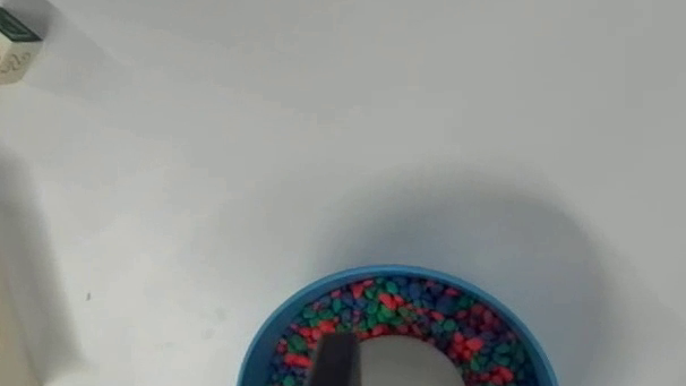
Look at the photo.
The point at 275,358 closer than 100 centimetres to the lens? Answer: Yes.
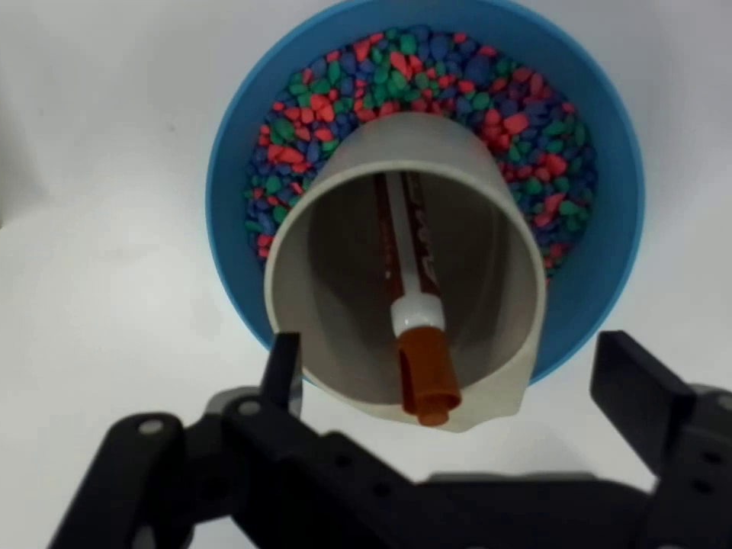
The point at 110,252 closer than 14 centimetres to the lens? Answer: No.
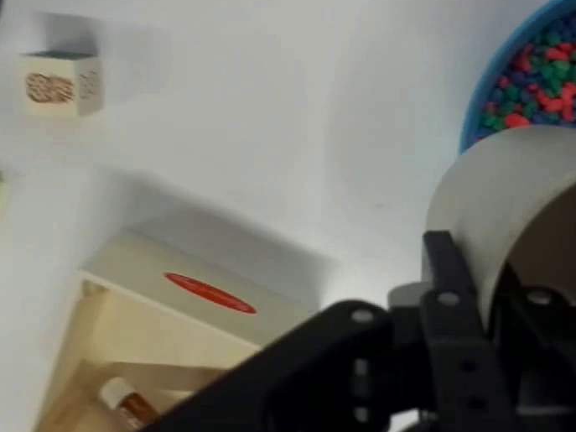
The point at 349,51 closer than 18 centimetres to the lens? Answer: No.
